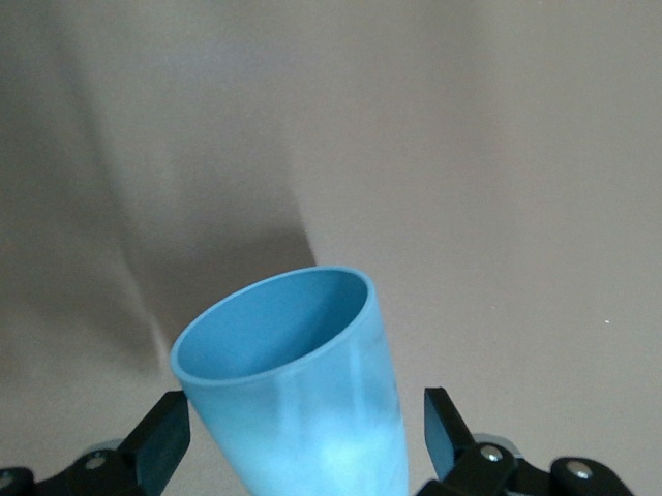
### In terms of distance to the camera, which is greater: the cup @ (310, 414) or the spot at pixel (493, 69)?
the spot at pixel (493, 69)

### So how far away from us is the spot at pixel (552, 153) in this picture?
249 mm

### How far does the camera sit from the spot at pixel (561, 218)?
256 mm

### Distance of the spot at pixel (601, 58) from the lens?
259 mm

